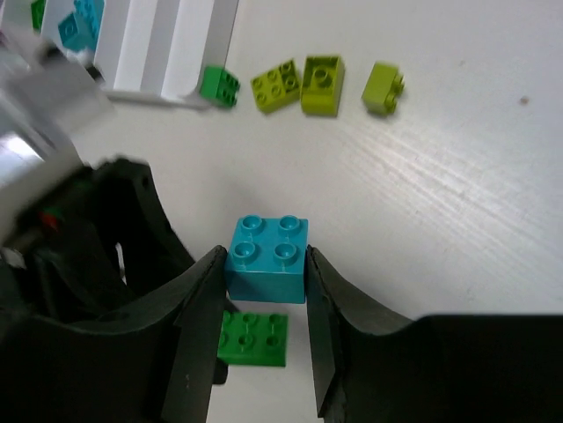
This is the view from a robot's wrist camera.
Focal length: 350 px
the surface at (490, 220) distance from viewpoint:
10.4 inches
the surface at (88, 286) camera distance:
5.6 inches
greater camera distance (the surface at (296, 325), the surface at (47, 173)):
the surface at (296, 325)
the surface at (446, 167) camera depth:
11.0 inches
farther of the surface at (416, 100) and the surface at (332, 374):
the surface at (416, 100)
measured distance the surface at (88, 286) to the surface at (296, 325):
8.5 inches
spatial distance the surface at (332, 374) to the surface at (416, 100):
10.8 inches
